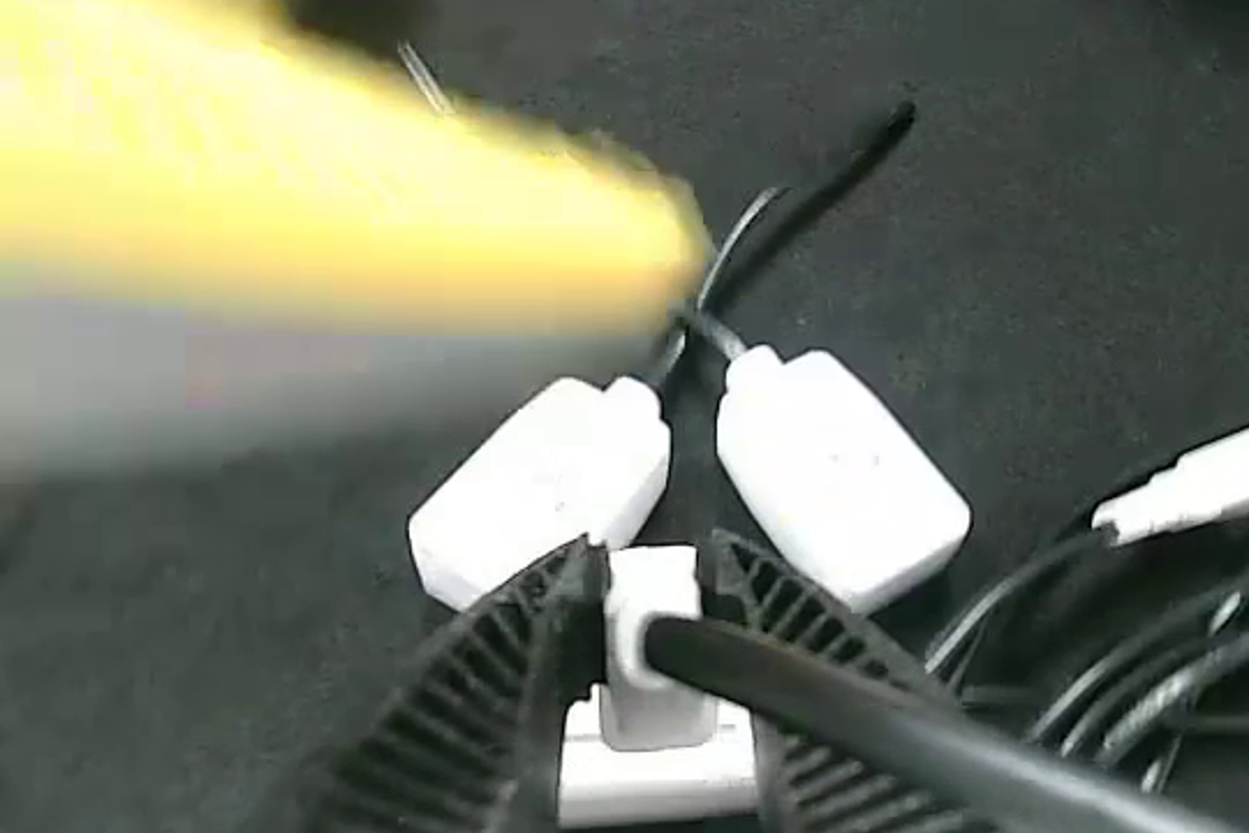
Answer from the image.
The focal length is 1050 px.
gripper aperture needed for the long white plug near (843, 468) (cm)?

Close to 3 centimetres.

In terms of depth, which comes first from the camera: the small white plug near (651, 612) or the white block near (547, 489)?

The small white plug is in front.

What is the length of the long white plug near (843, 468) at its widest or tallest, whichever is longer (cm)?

Probably 6 centimetres.

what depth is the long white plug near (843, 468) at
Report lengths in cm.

Looks like 20 centimetres.

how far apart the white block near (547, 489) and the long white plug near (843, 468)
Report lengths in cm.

6 centimetres or so.

